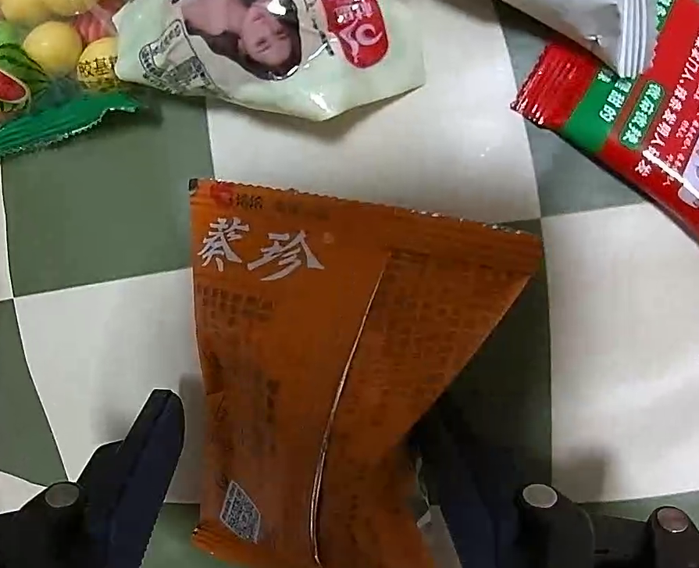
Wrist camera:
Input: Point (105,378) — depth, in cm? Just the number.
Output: 12.9
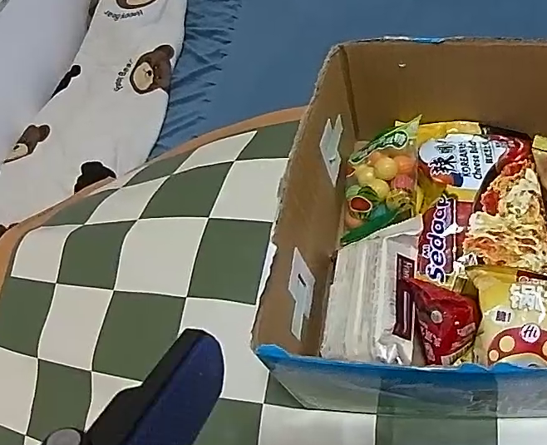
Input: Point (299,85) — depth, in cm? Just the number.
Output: 111.3
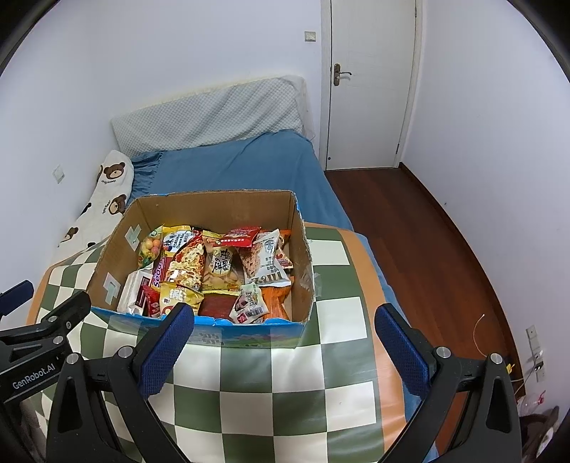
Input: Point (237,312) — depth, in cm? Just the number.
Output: 32.2
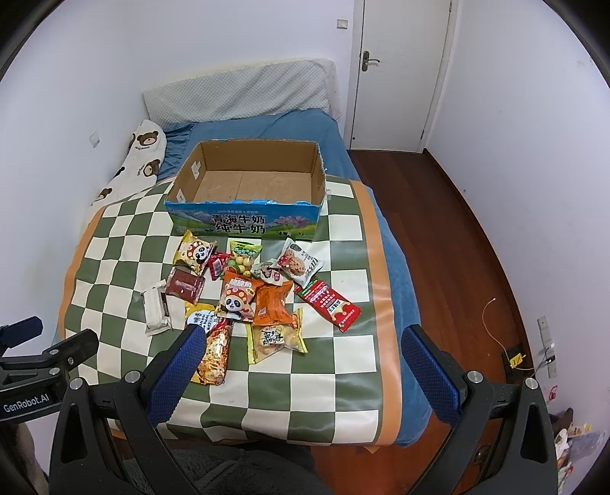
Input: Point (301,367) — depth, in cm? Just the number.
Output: 42.9
